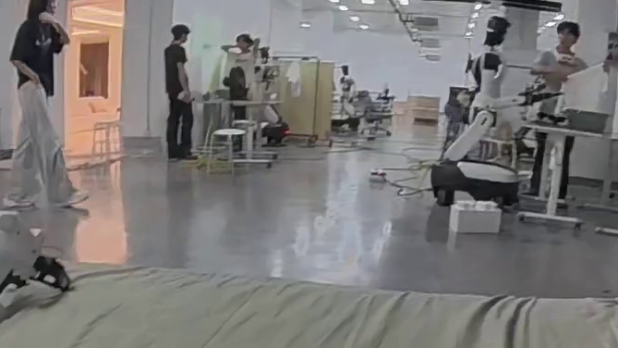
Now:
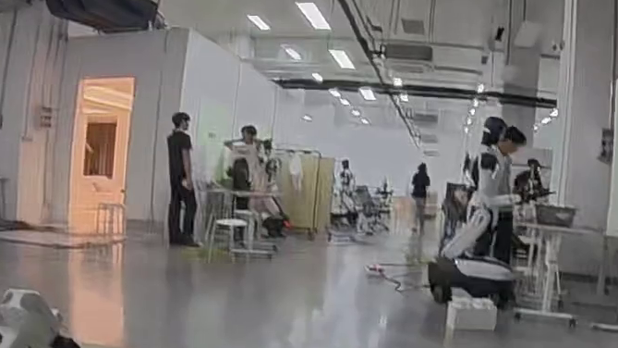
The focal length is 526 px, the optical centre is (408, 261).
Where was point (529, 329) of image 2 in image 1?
[534, 232]
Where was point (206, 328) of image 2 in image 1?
[207, 239]
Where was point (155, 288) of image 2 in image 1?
[156, 204]
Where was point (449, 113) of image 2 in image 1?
[451, 16]
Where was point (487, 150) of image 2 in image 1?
[490, 50]
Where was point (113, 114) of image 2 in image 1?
[105, 33]
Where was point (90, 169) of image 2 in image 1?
[86, 91]
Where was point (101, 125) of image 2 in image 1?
[93, 45]
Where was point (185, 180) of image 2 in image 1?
[181, 93]
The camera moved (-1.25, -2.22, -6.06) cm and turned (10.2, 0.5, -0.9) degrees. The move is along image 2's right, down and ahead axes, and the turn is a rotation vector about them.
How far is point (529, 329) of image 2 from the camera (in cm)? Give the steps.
Match in image 1: (534, 232)
Lens distortion: small
With the camera's turn undone = (534, 232) rotated by (-10.2, -0.5, 0.9) degrees = (530, 328)
Disparity in x = 530 - 529 = 1 px, too small to triangulate
Depth ≈ 378.5 cm
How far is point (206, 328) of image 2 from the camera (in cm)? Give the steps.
Match in image 1: (207, 239)
Lens distortion: too large to triangulate
Depth ≈ 319.3 cm
